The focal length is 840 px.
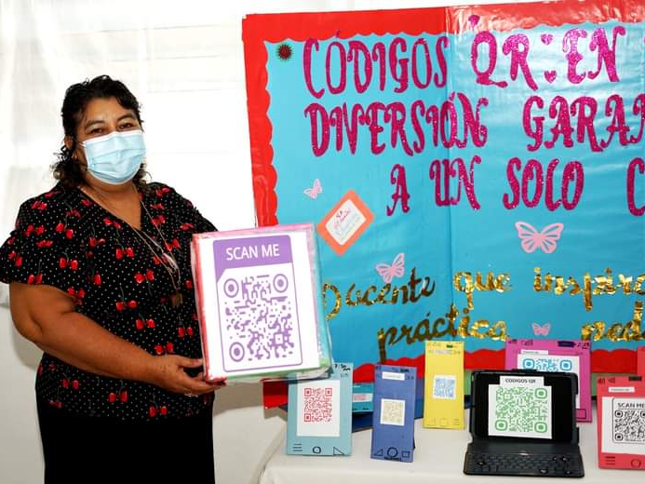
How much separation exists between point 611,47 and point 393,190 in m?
0.76

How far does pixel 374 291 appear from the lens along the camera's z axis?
8.46ft

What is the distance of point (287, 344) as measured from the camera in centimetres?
161

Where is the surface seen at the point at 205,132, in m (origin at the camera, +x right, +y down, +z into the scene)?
(-0.40, -0.37, 2.86)

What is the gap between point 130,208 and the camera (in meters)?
1.93

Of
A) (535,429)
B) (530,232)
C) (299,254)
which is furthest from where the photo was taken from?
(530,232)

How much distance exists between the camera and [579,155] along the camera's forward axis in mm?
2499

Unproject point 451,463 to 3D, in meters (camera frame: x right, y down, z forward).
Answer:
(0.32, 0.55, 2.08)

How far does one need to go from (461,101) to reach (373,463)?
109cm

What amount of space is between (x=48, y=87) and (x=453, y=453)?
182 cm

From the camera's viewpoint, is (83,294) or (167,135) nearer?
(83,294)

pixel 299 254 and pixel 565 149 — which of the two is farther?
pixel 565 149

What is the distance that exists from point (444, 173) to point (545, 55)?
0.45 metres

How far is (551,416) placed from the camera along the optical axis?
215cm

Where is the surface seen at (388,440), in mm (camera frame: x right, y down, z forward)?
(167, 504, 2128)

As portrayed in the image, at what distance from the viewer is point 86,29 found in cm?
285

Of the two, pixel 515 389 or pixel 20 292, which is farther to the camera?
pixel 515 389

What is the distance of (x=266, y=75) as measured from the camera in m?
2.50

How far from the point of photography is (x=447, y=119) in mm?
2528

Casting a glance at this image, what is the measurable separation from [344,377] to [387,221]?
1.80 ft

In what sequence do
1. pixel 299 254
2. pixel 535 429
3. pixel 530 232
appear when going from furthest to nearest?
pixel 530 232
pixel 535 429
pixel 299 254

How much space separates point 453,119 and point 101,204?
1122 mm

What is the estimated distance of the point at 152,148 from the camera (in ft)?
9.47
